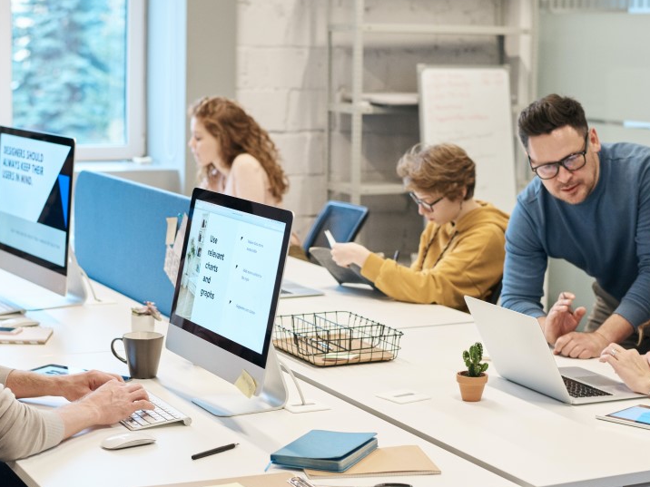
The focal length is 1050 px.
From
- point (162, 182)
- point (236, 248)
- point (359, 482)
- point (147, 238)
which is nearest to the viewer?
point (359, 482)

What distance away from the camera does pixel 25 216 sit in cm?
288

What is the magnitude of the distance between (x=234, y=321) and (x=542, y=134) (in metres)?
1.08

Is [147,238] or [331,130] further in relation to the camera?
[331,130]

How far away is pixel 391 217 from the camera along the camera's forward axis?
5117mm

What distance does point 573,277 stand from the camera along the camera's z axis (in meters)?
4.74

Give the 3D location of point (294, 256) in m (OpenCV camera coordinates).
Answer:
(-0.11, 0.05, 3.89)

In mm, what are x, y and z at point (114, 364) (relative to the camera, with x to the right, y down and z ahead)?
(-457, 263, 2280)

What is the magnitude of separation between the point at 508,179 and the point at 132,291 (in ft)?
8.00

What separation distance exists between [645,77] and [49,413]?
10.6ft

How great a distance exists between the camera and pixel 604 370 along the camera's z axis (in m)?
2.30

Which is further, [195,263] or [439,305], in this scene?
[439,305]

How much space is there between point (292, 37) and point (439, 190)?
2.03 metres

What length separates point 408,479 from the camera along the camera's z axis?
1632mm

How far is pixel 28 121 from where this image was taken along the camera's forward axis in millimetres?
4798

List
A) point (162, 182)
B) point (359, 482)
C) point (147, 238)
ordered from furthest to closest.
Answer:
1. point (162, 182)
2. point (147, 238)
3. point (359, 482)

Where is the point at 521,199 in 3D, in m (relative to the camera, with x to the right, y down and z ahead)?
(0.52, -0.12, 2.80)

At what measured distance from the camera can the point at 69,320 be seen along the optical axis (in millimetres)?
2707

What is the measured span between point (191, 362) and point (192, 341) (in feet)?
0.55

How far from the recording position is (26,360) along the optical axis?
229 centimetres

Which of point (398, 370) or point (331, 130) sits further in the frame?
point (331, 130)

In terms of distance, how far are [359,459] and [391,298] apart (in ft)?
4.70

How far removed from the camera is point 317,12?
483 cm
